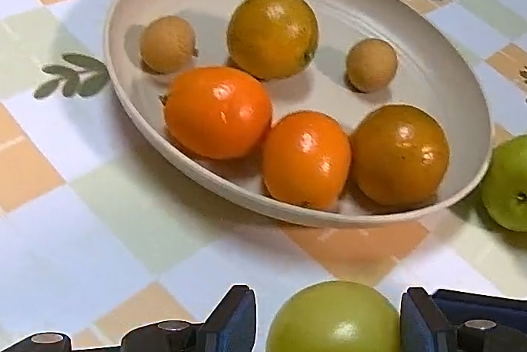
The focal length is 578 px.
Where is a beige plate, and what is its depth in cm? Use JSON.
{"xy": [417, 29], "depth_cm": 33.6}
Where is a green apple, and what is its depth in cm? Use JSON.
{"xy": [336, 349], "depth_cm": 15.2}
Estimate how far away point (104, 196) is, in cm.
21.4
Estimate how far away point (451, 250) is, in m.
0.26
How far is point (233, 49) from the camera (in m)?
0.26
